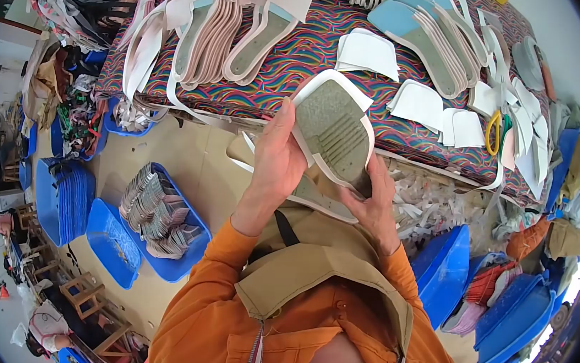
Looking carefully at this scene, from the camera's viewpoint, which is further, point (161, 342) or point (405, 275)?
point (405, 275)

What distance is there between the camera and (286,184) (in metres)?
0.28

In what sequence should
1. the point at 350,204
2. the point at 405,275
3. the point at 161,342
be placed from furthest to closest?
the point at 405,275
the point at 350,204
the point at 161,342

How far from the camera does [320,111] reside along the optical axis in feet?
0.78

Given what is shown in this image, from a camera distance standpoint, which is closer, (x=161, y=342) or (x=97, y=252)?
(x=161, y=342)

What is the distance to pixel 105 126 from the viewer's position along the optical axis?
1.04 metres

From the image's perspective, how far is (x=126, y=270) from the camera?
4.132 feet

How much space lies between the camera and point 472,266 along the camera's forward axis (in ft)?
3.07

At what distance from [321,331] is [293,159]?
20.3 centimetres

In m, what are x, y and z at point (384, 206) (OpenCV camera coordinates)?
(0.139, 0.037, 0.298)

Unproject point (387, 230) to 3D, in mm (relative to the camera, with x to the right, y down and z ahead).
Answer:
(164, 83, 336)

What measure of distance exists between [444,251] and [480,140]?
0.66 metres

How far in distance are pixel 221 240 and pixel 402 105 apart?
404 mm

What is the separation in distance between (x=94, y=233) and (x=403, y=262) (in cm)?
204.1

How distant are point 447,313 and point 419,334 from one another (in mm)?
1231

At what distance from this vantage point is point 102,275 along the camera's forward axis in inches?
61.06

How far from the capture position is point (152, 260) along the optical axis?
1.10 metres

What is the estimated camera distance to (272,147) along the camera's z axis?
24.8 centimetres

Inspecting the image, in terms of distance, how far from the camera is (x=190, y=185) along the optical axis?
1192 mm

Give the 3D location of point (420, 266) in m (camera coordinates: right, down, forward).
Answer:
(0.596, 0.391, 0.812)

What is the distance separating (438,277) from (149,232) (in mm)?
1728

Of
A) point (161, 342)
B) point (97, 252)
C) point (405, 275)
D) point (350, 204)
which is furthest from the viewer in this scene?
point (97, 252)
